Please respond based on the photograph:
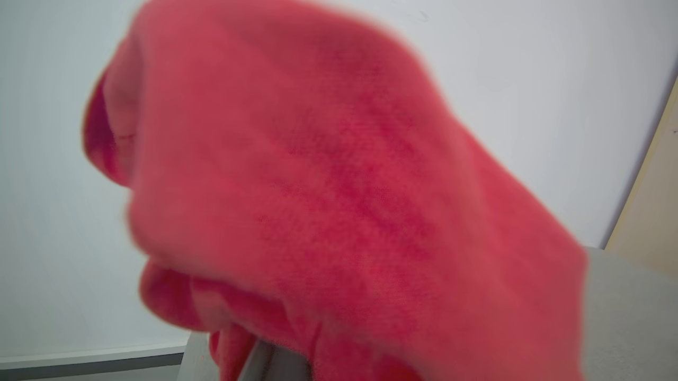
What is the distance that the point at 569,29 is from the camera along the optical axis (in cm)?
60.5

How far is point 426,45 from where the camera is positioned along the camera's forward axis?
0.523 metres

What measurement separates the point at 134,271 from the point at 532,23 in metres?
1.028

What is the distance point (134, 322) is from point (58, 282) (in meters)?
0.171

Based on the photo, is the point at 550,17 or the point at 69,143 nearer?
the point at 69,143

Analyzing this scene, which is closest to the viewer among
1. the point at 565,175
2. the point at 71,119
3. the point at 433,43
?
the point at 71,119

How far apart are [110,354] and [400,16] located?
3.174 ft

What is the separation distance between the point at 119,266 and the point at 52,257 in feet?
0.378

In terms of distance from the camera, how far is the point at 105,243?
49.4cm

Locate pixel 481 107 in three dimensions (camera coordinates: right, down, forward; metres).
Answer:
(0.343, -0.195, 0.612)

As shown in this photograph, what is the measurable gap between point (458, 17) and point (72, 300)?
99.1 centimetres

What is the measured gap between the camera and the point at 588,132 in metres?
0.714

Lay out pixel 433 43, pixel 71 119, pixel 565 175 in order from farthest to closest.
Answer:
pixel 565 175 > pixel 433 43 > pixel 71 119

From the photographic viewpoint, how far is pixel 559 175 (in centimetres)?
75.9

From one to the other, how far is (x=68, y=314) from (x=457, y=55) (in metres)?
0.997

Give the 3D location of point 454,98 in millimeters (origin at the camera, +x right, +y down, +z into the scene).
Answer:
(260, -204, 577)

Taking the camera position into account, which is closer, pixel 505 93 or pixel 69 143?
pixel 69 143

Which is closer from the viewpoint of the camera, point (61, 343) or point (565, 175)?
point (61, 343)

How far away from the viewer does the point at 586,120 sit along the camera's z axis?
0.709m

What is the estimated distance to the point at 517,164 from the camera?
0.686 meters

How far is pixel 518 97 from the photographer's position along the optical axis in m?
0.629

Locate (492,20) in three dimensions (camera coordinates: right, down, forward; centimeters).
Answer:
(33.4, -36.4, 54.2)

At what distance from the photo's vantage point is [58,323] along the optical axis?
51.4 cm
